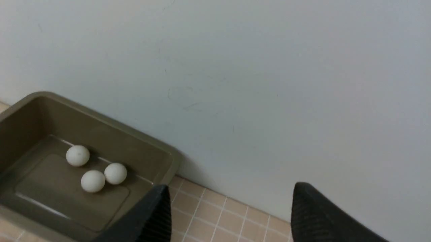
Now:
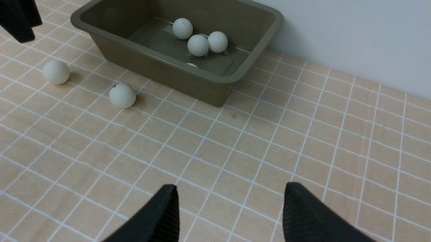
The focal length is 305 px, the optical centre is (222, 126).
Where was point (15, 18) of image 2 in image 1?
out of view
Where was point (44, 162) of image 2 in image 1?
out of view
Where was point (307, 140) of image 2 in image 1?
out of view
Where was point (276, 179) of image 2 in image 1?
out of view
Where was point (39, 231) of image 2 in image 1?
out of view
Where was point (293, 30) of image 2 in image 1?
[192, 164]
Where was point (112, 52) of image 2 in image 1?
out of view
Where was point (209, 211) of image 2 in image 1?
out of view
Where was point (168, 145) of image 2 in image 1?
out of view
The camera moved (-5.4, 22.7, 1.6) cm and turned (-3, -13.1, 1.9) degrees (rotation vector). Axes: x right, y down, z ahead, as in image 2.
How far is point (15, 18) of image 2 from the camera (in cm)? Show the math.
Match in image 1: out of view, so can't triangulate
Depth by eye ≈ 39.0 cm
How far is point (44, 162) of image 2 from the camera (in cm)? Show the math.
Match in image 1: out of view, so can't triangulate
Depth by eye ≈ 43.2 cm
